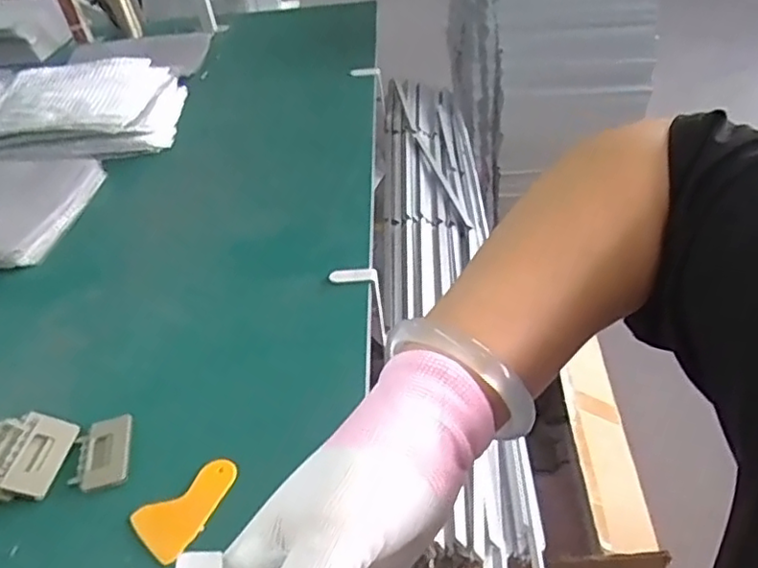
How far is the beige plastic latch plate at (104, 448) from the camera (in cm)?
66.7
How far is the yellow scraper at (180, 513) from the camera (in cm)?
62.4
